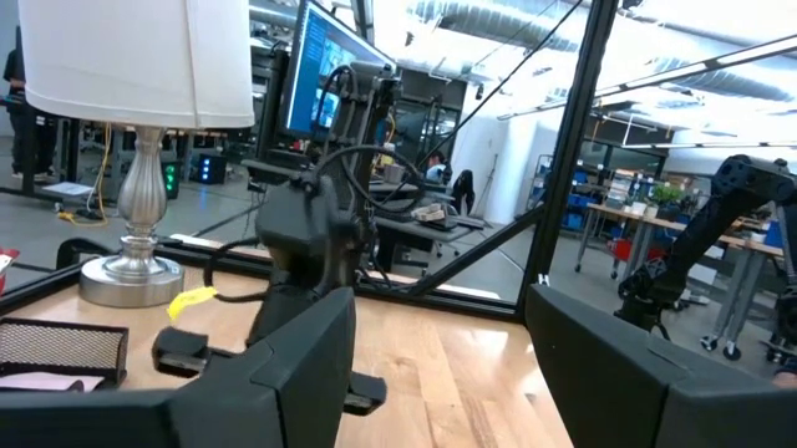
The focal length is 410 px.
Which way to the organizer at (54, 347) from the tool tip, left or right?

I'm going with left.

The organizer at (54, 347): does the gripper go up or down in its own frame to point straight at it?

The gripper should go down.

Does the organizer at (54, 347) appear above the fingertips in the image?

No.

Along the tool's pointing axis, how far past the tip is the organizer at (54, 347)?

210 millimetres forward.

